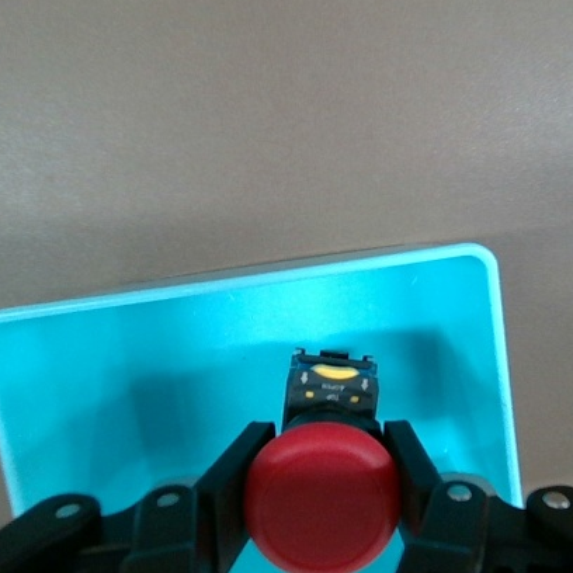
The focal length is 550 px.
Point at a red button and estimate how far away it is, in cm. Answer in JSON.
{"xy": [323, 483], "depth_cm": 12.6}
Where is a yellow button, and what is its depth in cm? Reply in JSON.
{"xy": [329, 371], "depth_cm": 16.5}
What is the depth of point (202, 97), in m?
0.209
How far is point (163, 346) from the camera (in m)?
0.216
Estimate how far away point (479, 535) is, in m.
0.104
